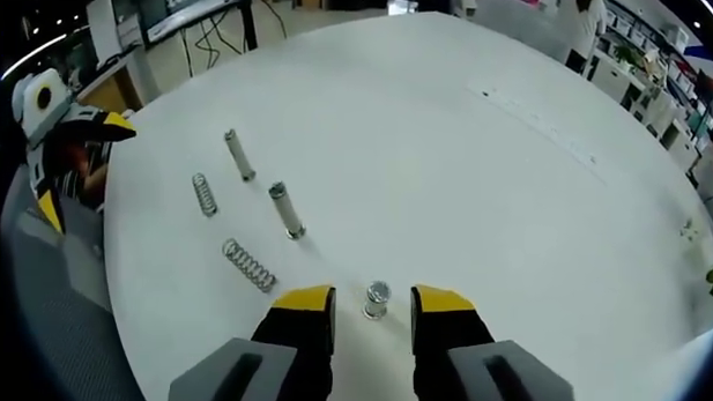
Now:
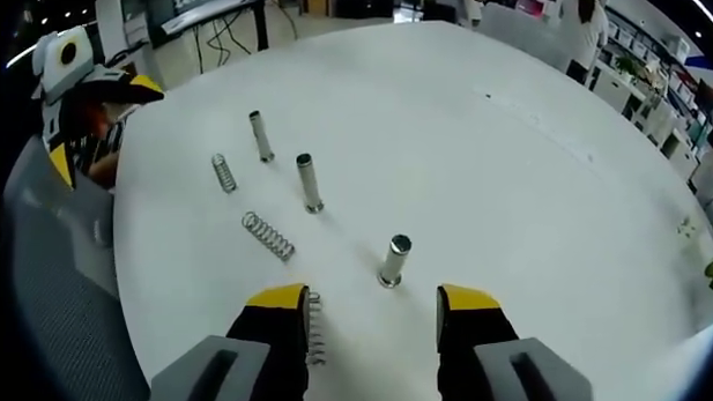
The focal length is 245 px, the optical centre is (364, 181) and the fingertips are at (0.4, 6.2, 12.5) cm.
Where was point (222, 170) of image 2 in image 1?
[202, 191]
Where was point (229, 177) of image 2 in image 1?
[209, 199]
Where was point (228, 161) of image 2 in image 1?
[208, 180]
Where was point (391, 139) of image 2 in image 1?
[380, 149]
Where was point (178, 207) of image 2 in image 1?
[162, 231]
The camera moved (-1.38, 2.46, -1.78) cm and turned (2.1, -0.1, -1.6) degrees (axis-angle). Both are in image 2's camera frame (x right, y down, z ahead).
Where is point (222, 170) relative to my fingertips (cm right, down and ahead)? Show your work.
In image 1: (202, 191)
Lens distortion: too large to triangulate
Depth ≈ 22.7 cm
Right of the camera ≈ -14.9 cm
Down from the camera ≈ -1.2 cm
From the fingertips = (right, down, depth) - fingertips = (-14.9, -1.2, 22.7) - (0.4, 6.2, 12.5) = (-15.3, -7.4, 10.2) cm
Between the fingers? no
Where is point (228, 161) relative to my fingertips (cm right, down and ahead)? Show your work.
In image 1: (208, 180)
Lens distortion: large, but it has little effect on this depth
Without the rotation = (208, 180) rotated by (-2.1, 0.1, 1.6) degrees = (209, 185)
Parallax in y = 185 - 161 = 24 px
Pixels from centre = 185 - 181 = 4 px
Depth = (focal length × move down - pixels from centre × move ahead) / parallax = (245 × 2.46 - 4 × (-1.78)) / 24 = (602.7 - (-7.12)) / 24 = 609.82 / 24 = 25.4 cm
Right of the camera ≈ -15.9 cm
Down from the camera ≈ -2.4 cm
From the fingertips = (right, down, depth) - fingertips = (-15.9, -2.4, 25.4) - (0.4, 6.2, 12.5) = (-16.3, -8.6, 12.9) cm
Between the fingers? no
